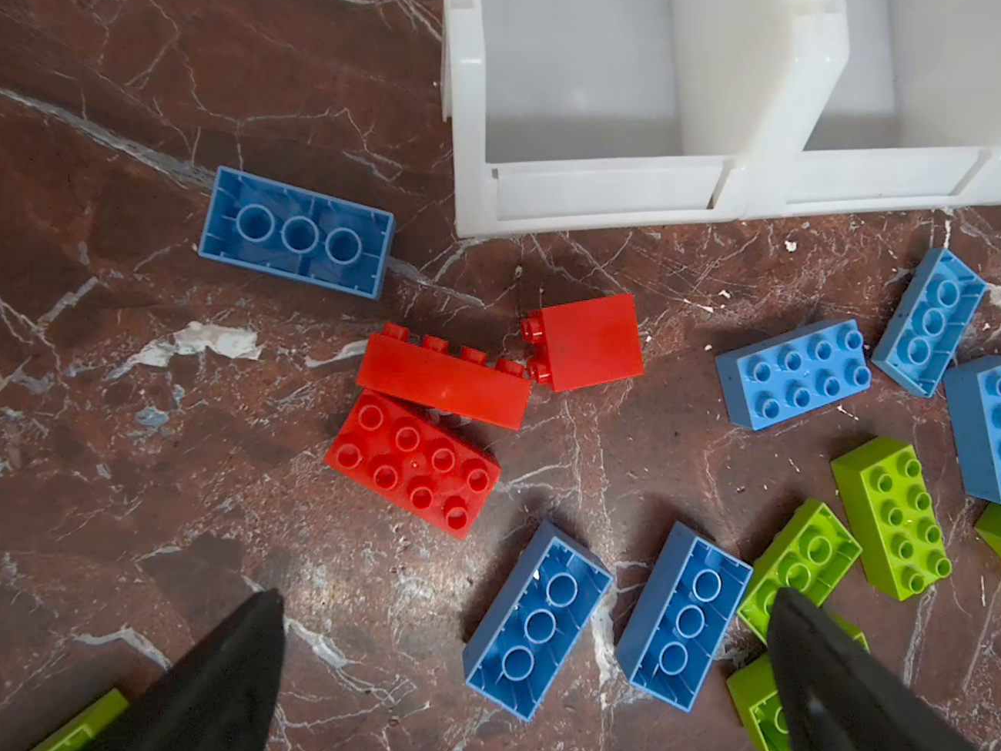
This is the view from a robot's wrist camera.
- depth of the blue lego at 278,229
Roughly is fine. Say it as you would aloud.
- Twenty centimetres
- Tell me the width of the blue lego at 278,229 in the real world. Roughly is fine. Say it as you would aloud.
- Three centimetres
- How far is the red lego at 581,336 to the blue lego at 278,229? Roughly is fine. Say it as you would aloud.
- Twelve centimetres
